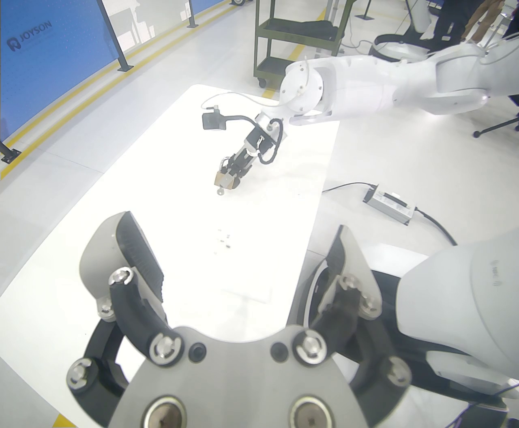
- Determine the physical width of the grey power box at pixel (388, 202). A rough figure will do. Write numbers in words.
- fourteen centimetres
- Can you tell how far the grey power box at pixel (388, 202) is from the camera? A rough figure will do. Write numbers in words.
- one hundred thirteen centimetres
